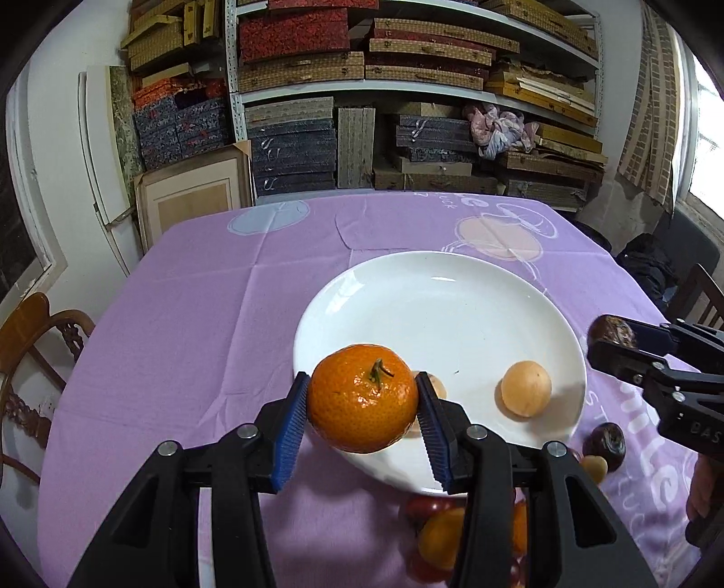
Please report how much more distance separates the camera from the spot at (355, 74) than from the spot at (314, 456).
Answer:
659 millimeters.
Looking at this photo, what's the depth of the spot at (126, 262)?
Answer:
1011 millimeters.
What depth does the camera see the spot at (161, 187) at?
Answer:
967 millimeters.
